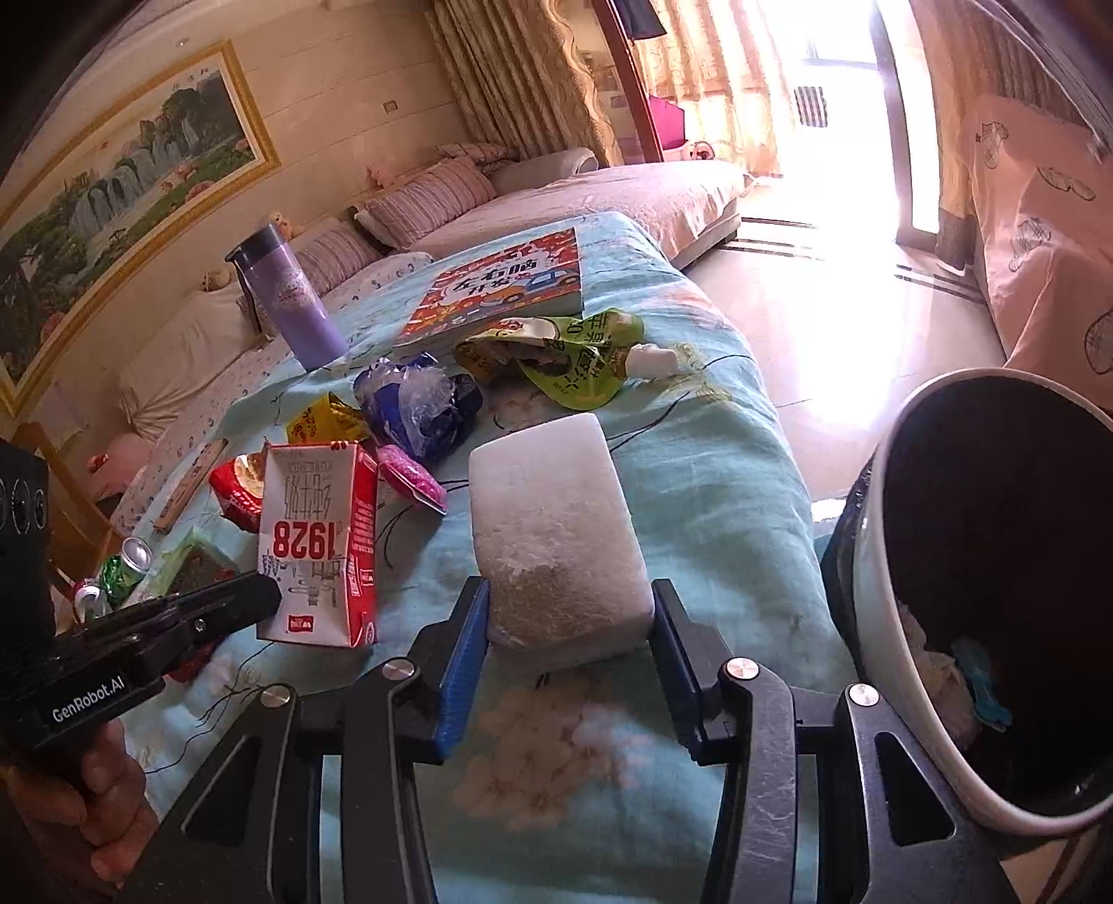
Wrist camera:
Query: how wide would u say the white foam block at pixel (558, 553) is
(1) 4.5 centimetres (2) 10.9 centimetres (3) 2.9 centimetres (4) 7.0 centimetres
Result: 1
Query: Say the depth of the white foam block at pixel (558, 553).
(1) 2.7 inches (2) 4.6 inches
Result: 2
